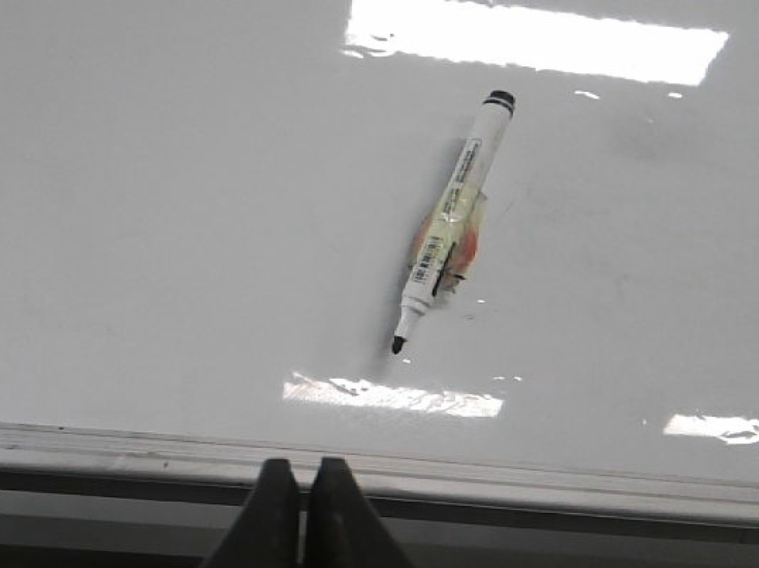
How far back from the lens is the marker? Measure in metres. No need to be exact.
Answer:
0.32
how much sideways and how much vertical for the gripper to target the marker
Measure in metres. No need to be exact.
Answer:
right: 0.07, up: 0.00
